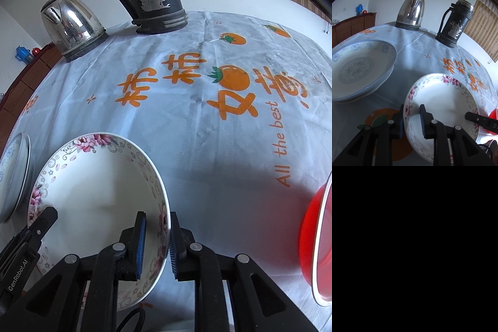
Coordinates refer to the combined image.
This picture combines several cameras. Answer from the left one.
Prompt: Nearer to camera: the point at x=126, y=214, or the point at x=75, y=116?
Response: The point at x=126, y=214.

Prompt: Nearer to camera: the floral bowl near x=101, y=189, or the point at x=73, y=73?
Response: The floral bowl near x=101, y=189.

Prompt: Nearer to camera: the point at x=202, y=145, or the point at x=102, y=265?
Response: The point at x=102, y=265.

Prompt: Nearer to camera: the point at x=137, y=240, or the point at x=254, y=214?
Response: The point at x=137, y=240.

Prompt: Next, the distance between the floral bowl near x=101, y=189 and the point at x=102, y=265. [inches]
Response: 4.0 in.

Prompt: How far is it from the point at x=202, y=145 over to the point at x=137, y=240? [inches]
Response: 4.1 in.

